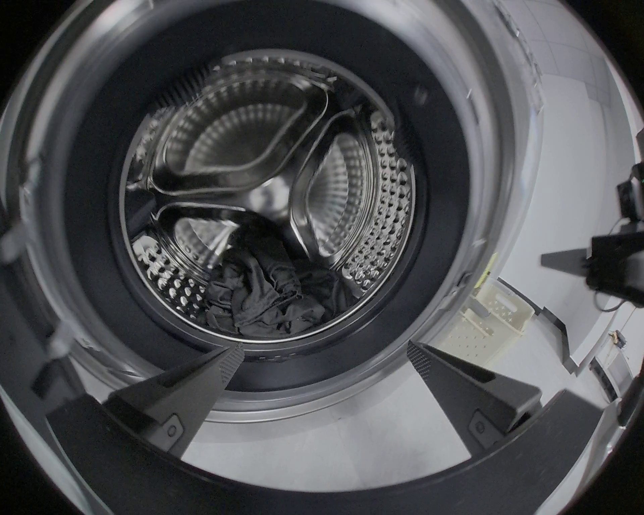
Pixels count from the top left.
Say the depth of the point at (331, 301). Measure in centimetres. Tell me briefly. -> 28.3 cm from the camera.
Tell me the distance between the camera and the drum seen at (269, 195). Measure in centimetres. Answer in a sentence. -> It's 32.1 cm away.
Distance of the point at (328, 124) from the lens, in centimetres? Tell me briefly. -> Depth: 28.8 cm.
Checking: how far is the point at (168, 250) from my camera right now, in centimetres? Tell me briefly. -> Estimated at 29.1 cm.
